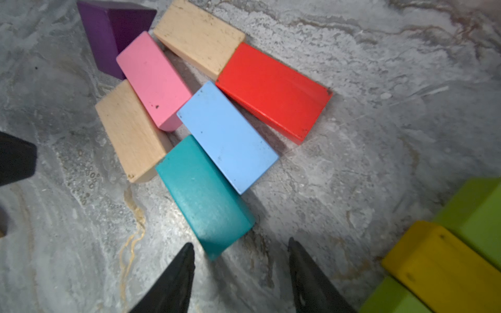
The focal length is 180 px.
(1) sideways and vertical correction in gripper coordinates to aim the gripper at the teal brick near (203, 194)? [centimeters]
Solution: left 2.2 centimeters and up 2.7 centimeters
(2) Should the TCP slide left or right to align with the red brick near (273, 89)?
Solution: right
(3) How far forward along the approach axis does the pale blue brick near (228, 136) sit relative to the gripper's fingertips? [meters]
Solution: 0.029 meters
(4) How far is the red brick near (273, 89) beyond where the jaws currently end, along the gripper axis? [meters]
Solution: 0.039 meters
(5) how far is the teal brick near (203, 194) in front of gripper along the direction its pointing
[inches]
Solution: 0.5 inches
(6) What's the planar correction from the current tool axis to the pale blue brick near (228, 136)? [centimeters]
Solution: left 0.9 centimeters and up 5.2 centimeters
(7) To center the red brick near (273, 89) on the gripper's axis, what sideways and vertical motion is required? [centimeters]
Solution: right 1.6 centimeters and up 7.4 centimeters
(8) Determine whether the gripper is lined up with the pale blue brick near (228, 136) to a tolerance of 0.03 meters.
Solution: nope
